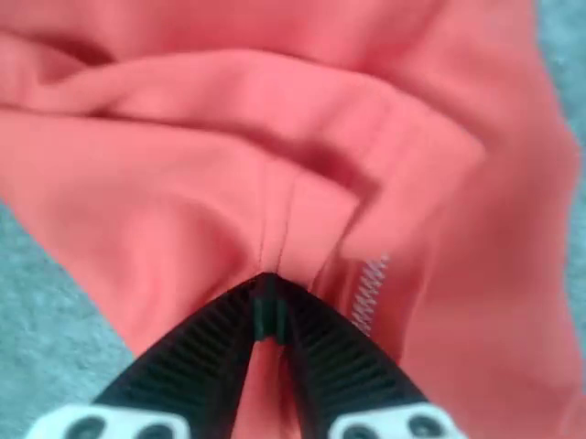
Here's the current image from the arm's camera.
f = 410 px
how far away is the red shirt at pixel (229, 138) from the camera in this shot
Roughly is fine. Tell me briefly.
Its depth is about 10 centimetres.
how far away is the spot at (106, 318) from the camera in this shot
Roughly is fine. Tell me briefly.
I'd estimate 14 centimetres.
How far do you reckon the red shirt at pixel (229, 138) is from the spot at (106, 318)? Roughly is fine. Tell me briefly.
That's roughly 8 centimetres.
Find the distance between the spot at (199, 262) and the camera. Roughly is fine. Tell me briefly.
12 centimetres or so.
Going by depth from the camera, is the spot at (241, 48) the nearer one relative to the spot at (494, 340)?
Yes.
